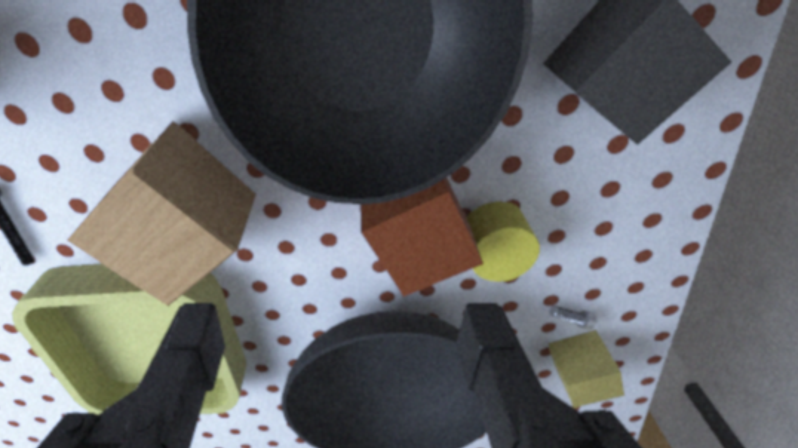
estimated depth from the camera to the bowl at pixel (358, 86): 213 mm
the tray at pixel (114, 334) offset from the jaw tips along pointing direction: 132 mm
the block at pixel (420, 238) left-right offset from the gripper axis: right by 38 mm
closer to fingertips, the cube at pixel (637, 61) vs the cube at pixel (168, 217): the cube at pixel (168, 217)
